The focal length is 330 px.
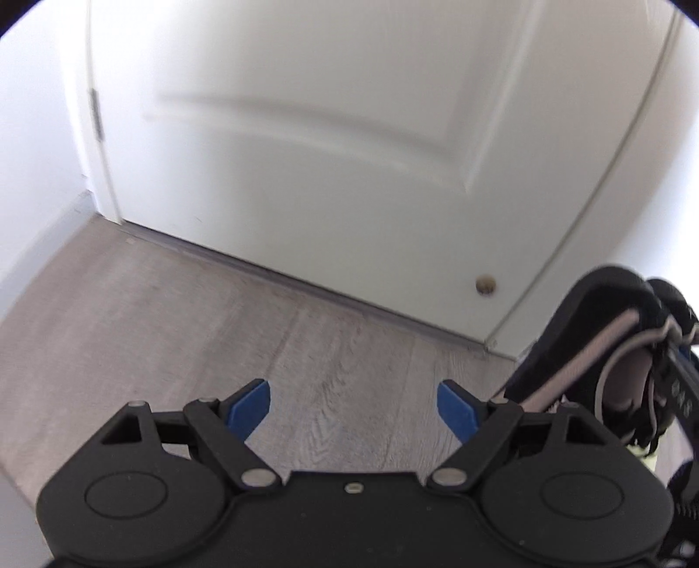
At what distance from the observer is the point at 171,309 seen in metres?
0.447

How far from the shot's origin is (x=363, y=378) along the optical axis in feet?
1.466

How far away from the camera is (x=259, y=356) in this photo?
1.430ft

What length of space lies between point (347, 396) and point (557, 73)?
462 millimetres

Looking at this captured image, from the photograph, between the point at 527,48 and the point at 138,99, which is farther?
the point at 138,99

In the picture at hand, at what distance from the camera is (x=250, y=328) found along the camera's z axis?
0.461 metres

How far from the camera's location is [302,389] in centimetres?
41.9

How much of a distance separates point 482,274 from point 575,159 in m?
0.203

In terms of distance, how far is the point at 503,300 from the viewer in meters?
0.446

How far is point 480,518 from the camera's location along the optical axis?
47mm

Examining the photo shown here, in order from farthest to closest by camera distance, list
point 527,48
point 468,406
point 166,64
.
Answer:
point 166,64 → point 527,48 → point 468,406

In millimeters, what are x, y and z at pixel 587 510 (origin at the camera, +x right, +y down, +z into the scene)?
(44, 39, 41)

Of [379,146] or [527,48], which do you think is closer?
[527,48]

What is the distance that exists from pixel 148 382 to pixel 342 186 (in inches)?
14.20

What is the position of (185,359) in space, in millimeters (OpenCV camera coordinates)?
(-231, 76, 404)

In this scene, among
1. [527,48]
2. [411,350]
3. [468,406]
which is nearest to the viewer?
[468,406]

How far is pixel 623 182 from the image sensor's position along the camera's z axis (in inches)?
10.69

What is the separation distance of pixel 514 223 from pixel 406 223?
136 millimetres

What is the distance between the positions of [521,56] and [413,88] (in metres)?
0.122

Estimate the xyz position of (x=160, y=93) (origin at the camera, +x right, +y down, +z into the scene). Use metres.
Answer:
(-0.266, -0.290, 0.321)

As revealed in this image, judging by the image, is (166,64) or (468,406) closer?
(468,406)

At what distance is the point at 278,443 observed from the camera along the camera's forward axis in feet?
1.201

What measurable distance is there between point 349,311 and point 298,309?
80mm
